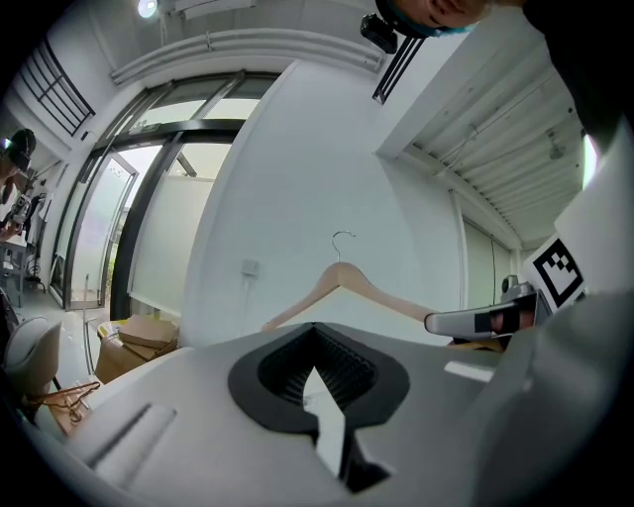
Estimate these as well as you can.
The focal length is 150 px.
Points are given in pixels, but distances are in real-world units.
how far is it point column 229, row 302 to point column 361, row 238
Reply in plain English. A string stretched from point column 229, row 302 to point column 361, row 238 would measure 0.921 m.
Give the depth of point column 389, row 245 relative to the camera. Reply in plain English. Judging by eye, point column 389, row 245 is 1.037 m from the camera.
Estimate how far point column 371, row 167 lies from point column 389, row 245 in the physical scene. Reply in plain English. Point column 389, row 245 and point column 371, row 167 are 0.697 m apart.
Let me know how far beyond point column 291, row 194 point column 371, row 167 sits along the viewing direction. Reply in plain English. From the camera, point column 371, row 167 is more distant than point column 291, row 194 by 0.202 m.
